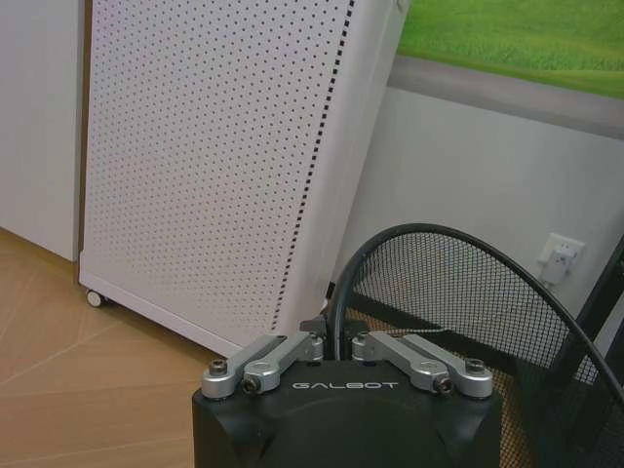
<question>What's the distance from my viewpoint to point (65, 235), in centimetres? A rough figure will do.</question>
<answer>98 cm</answer>
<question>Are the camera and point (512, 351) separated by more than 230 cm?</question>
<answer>No</answer>
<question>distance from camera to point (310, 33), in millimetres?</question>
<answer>602 mm</answer>
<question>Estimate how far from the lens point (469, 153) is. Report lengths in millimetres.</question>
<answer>1038 mm</answer>
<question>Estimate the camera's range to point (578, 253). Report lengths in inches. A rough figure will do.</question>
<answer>39 in</answer>
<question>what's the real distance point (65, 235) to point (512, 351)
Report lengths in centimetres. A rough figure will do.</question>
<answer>128 cm</answer>
